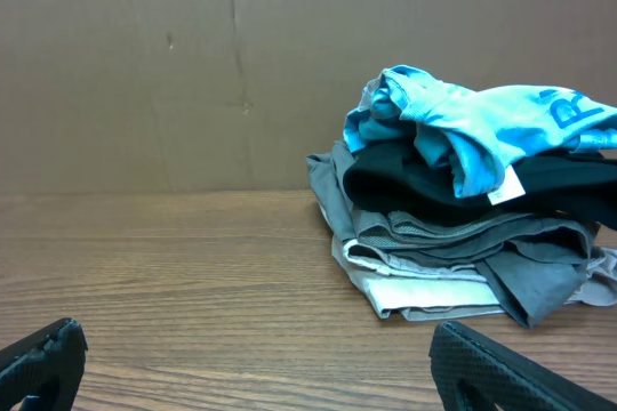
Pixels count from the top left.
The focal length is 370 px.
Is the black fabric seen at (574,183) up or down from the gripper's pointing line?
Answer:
down
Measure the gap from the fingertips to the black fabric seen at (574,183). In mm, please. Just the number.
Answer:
320
